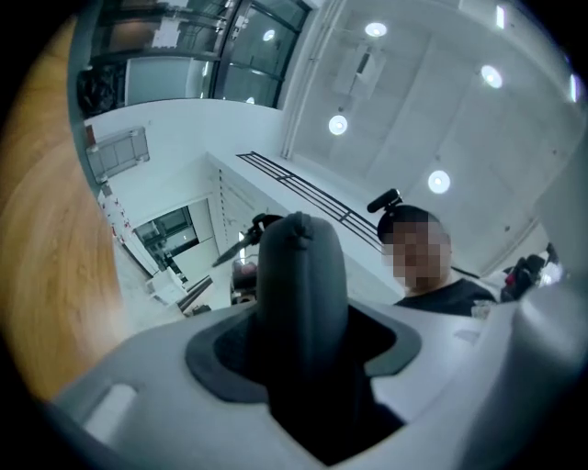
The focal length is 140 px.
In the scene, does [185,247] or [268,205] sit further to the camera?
[185,247]

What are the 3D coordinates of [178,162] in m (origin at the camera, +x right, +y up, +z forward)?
(-2.324, 1.378, 1.986)

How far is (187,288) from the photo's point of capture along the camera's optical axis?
3.730 meters

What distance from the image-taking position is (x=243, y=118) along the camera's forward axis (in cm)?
242.2

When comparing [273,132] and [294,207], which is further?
[273,132]

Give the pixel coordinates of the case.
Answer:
(299, 275)

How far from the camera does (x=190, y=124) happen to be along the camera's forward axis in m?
1.743

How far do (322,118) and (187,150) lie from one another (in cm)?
327.0

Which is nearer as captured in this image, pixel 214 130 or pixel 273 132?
pixel 214 130

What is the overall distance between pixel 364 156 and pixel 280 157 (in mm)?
2407

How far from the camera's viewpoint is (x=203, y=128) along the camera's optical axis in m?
1.977

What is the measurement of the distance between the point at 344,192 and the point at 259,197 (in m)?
2.242

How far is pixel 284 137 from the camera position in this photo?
3593 mm

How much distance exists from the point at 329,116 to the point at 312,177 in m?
1.741

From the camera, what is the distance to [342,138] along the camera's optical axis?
10.310 feet

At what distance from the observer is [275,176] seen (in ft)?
8.494

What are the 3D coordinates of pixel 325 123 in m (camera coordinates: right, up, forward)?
(0.683, 2.904, 3.057)

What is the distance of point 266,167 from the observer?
2.797 m
